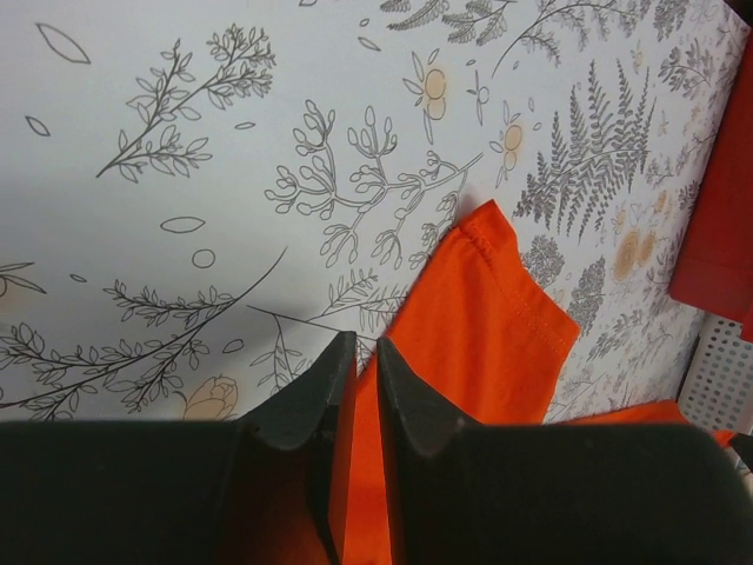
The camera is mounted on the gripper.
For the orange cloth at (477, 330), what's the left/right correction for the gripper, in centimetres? Close to 5.4 centimeters to the right.
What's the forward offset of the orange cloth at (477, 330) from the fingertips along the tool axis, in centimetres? It's 4.5 centimeters.
